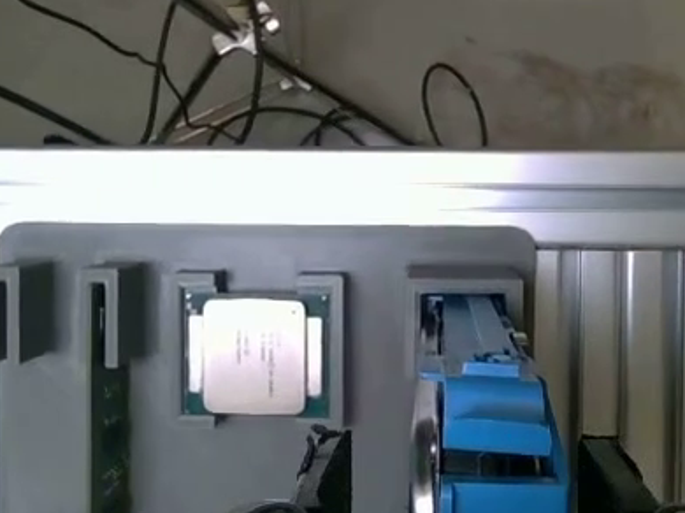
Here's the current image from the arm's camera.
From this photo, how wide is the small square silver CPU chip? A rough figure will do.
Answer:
37 mm
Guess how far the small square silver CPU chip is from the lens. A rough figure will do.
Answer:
247 mm
